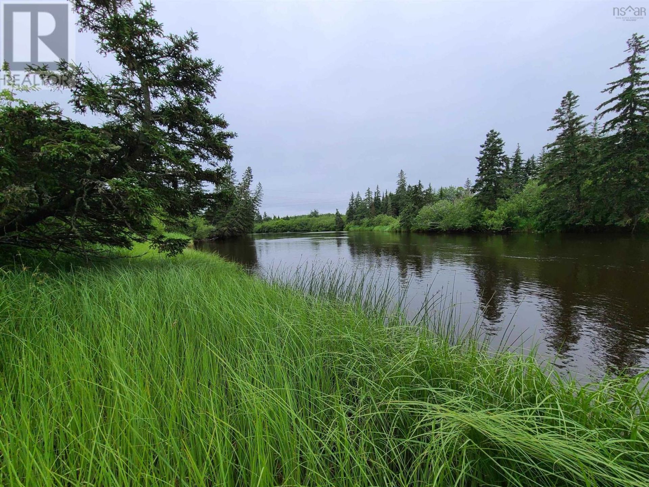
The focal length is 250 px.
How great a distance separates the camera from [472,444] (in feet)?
4.85

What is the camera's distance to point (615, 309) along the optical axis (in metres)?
6.80

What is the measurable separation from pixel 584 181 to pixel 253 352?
3691 cm

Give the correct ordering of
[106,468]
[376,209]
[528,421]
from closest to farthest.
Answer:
[106,468]
[528,421]
[376,209]

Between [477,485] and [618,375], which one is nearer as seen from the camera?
[477,485]

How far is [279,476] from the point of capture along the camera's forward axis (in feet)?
4.91

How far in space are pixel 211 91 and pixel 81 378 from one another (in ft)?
22.0

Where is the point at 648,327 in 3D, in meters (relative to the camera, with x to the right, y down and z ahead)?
(7.42, 1.92, 5.70)

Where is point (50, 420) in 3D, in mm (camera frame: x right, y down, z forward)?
(-1521, 981, 1380)

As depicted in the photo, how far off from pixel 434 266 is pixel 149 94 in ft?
44.3

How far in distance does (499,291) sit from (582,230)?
95.1 ft

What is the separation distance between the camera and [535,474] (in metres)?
1.41

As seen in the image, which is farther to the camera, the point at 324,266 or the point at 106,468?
the point at 324,266

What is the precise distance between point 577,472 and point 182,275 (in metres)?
5.44

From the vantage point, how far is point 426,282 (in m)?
10.1

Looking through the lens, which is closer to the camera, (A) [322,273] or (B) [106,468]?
(B) [106,468]

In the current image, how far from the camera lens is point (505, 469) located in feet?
4.18

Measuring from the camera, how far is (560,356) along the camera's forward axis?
4.75m

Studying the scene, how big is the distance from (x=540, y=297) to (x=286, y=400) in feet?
31.6

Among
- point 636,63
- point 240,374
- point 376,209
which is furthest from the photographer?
point 376,209

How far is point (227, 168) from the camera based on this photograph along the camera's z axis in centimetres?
639

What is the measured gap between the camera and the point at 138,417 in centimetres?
133

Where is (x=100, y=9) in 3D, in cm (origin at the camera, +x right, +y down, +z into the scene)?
(-468, -488, 519)
